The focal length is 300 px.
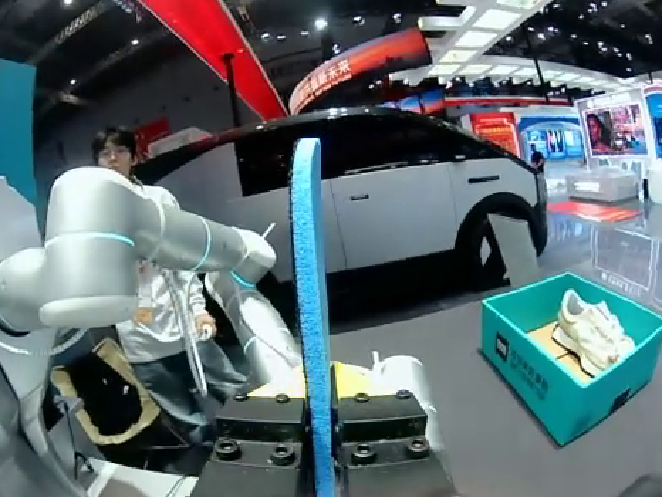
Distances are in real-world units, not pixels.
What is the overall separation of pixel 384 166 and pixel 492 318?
84.61 inches

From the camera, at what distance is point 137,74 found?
473.5 cm

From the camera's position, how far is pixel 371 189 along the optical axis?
8.159ft

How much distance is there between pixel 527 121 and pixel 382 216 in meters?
5.92

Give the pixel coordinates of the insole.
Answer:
[313,328]

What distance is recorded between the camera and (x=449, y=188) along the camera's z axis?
249.4 cm

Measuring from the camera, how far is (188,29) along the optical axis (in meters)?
3.90

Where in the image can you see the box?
(571, 362)

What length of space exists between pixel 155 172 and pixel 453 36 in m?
6.91

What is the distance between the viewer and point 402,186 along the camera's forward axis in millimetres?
2485

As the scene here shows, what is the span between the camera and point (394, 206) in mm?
2527

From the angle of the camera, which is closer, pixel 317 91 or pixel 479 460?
pixel 479 460

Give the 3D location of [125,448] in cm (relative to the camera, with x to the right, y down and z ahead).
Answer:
(-111.3, 108.5, 108.1)

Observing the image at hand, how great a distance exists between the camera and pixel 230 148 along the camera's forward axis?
2507 mm

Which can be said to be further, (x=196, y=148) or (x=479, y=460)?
(x=196, y=148)

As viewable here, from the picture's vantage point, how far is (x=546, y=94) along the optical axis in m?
5.75

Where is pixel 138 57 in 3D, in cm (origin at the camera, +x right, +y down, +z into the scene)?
(-385.1, -392.7, 425.8)

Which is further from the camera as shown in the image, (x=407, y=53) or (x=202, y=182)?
(x=407, y=53)

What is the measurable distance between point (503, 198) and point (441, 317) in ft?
7.20
